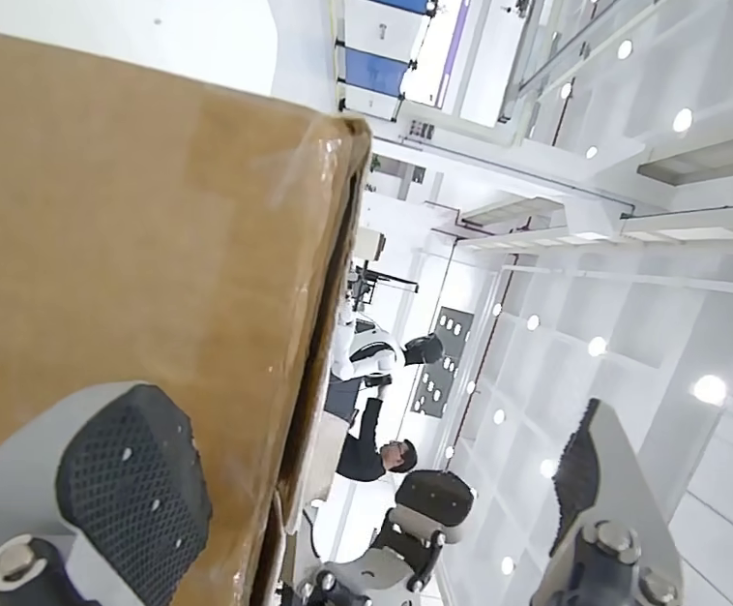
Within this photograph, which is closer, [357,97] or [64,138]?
[64,138]

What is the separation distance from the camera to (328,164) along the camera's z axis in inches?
5.31

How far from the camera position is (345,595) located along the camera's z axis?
0.758 ft

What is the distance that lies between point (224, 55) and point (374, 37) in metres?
5.360

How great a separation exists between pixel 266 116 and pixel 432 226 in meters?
9.027

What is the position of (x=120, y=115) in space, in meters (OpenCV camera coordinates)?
(-0.065, -0.050, 0.128)

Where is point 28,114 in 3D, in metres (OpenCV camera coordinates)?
(-0.090, -0.050, 0.126)

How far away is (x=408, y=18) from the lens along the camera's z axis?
4889 millimetres

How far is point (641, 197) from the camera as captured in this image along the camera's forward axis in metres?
7.296

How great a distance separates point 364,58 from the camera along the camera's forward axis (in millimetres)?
5716

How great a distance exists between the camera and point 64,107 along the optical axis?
0.127m

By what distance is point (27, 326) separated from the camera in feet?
0.395

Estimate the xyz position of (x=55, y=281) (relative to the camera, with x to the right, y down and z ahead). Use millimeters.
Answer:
(-84, -6, 123)

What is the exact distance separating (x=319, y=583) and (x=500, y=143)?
25.058 feet

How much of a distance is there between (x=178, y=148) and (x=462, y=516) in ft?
0.851

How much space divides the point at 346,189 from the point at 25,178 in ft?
0.283

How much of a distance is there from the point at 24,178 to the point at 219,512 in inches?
4.06

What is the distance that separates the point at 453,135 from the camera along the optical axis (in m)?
7.223

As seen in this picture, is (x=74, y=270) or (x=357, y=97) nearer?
(x=74, y=270)

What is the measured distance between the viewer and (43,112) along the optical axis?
0.414 ft
